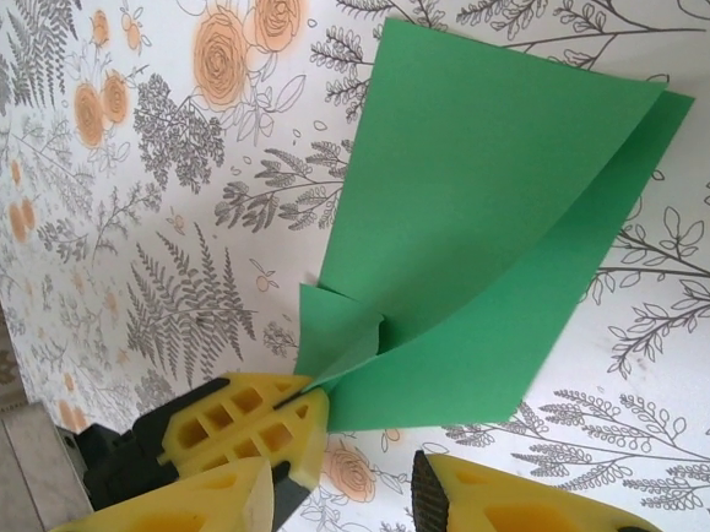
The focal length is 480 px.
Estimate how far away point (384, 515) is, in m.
0.213
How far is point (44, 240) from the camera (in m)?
0.424
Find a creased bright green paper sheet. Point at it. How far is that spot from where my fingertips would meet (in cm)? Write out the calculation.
Where the fingertips would meet: pixel (345, 476), depth: about 9.3 cm
Creased bright green paper sheet: pixel (500, 164), depth: about 14.3 cm
Ahead = object depth - fingertip depth = 14.3 - 9.3 = 5.0 cm
Right of the fingertips: about 4.7 cm
Down from the fingertips: about -7.4 cm
Total distance = sqrt(ahead^2 + right^2 + down^2) = sqrt(5.0^2 + 4.7^2 + (-7.4)^2) = 10.1 cm
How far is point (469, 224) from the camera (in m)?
0.154
